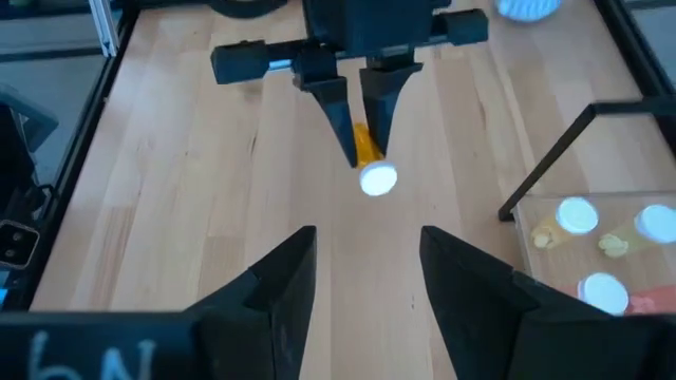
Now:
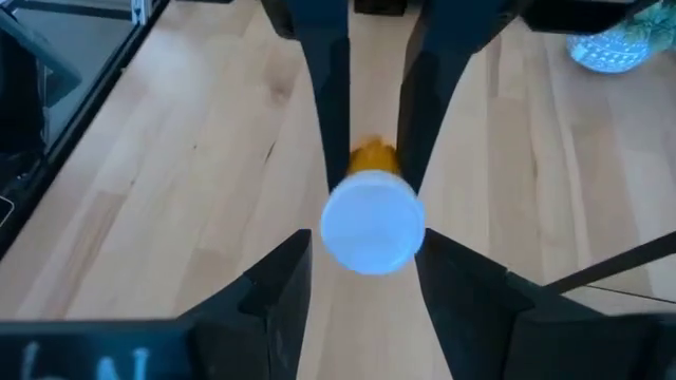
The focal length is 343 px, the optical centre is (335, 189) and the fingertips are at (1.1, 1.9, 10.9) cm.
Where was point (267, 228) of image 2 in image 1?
[266, 208]
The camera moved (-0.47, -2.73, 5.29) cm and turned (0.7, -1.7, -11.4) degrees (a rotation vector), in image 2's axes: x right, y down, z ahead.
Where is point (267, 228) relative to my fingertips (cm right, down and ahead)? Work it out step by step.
In image 1: (266, 208)
Lens distortion: small
With the camera's turn undone = (266, 208) rotated by (-0.7, 1.7, 11.4) degrees = (274, 199)
Shift in y = 199 − 228 = -29 px
Pixels from centre = 199 − 189 = 10 px
Depth = (focal length × move down − pixels from centre × move ahead) ÷ shift = (343 × (-2.73) − 10 × 5.29) ÷ (-29) = (-936.39 − 52.9) ÷ (-29) = -989.29 ÷ (-29) = 34.1 cm
Right of the camera = (x − centre x) × depth ÷ focal length = (267 − 335) × 34.1 ÷ 343 = -6.8 cm
Down from the camera = (y − centre y) × depth ÷ focal length = (228 − 189) × 34.1 ÷ 343 = 3.9 cm
Offset = (right, down, depth) − fingertips = (-6.8, 3.9, 34.1) − (1.1, 1.9, 10.9) = (-7.9, 2.0, 23.2) cm
Would the fingertips close on that exact spot? no
